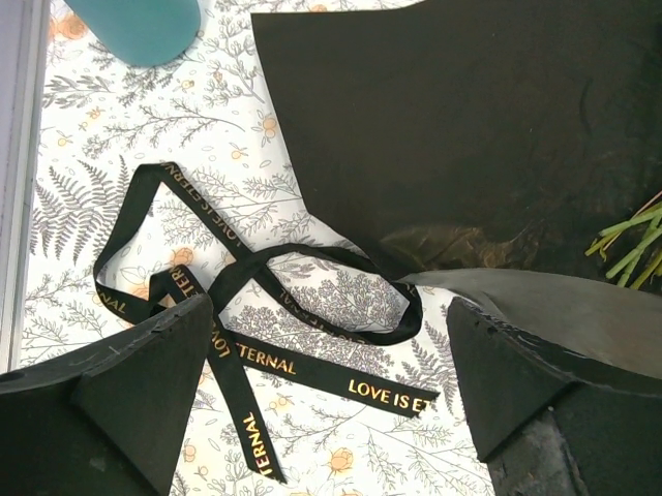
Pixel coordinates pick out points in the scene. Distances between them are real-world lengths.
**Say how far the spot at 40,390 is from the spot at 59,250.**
Close to 37.8 cm.

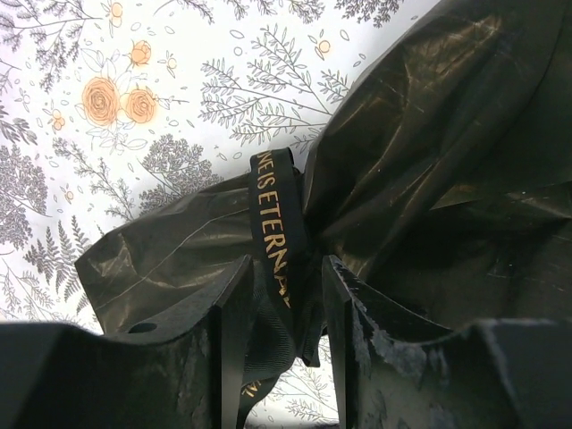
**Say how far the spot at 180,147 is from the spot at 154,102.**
Close to 4.2 cm.

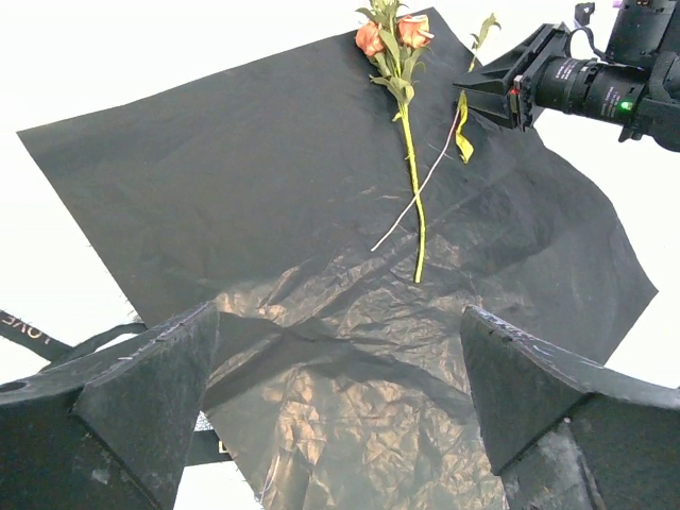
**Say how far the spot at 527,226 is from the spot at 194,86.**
Close to 42.1 cm.

